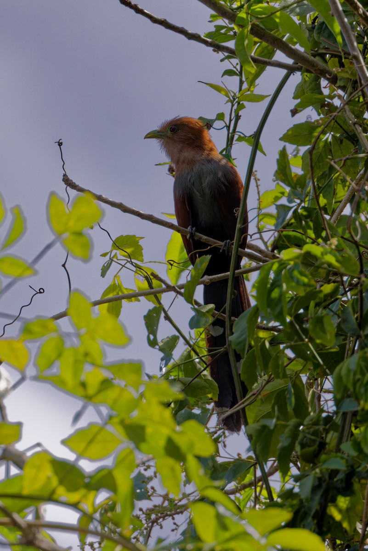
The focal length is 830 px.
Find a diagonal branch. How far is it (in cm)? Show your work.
Location: (158, 220)
Edges: (63, 181), (266, 261)
Span in pixels = √((266 - 63)² + (261 - 181)²) = 218 px
Physical span ≈ 33.2 cm
Distance from the camera = focal length · physical span / span in pixels = 830 · 33.2 / 218 = 126.4 cm
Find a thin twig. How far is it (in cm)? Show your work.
Location: (159, 289)
Edges: (52, 316), (260, 266)
Span in pixels = √((260 - 52)² + (316 - 266)²) = 214 px
Physical span ≈ 31.1 cm
Distance from the camera = focal length · physical span / span in pixels = 830 · 31.1 / 214 = 120.6 cm
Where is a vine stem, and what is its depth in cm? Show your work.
Location: (235, 261)
Edges: (268, 499), (288, 72)
Span in pixels = √((288 - 268)² + (499 - 72)²) = 427 px
Physical span ≈ 54.0 cm
Distance from the camera = focal length · physical span / span in pixels = 830 · 54.0 / 427 = 105.0 cm
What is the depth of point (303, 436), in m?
0.854
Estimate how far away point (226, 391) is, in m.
1.311
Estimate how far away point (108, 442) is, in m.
0.706
